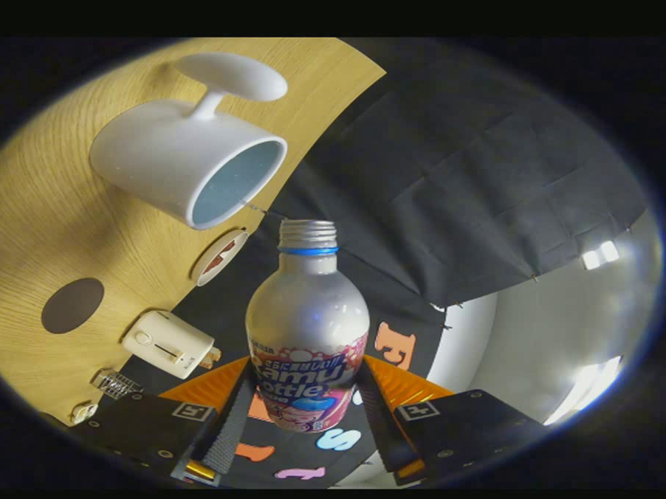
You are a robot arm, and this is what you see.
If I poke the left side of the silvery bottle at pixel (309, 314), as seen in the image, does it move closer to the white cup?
no
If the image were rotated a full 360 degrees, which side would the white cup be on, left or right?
left
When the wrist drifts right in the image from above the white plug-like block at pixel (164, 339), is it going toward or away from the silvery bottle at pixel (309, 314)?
toward
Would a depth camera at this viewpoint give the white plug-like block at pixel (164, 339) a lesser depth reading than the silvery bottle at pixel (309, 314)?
no
